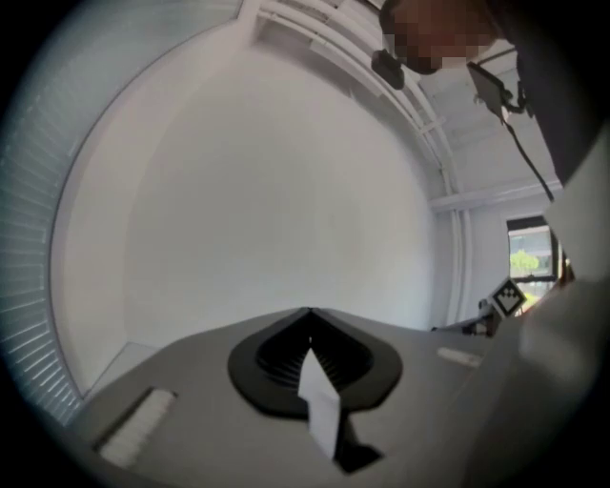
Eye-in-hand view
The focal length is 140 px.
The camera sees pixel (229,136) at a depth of 46.4 cm.
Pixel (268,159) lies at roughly 54.1 cm from the camera.
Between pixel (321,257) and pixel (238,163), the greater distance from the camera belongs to pixel (321,257).
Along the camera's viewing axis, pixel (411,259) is 108.3 cm out.
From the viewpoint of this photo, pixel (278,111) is 57.9 cm away.
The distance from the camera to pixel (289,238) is 56.0 cm.
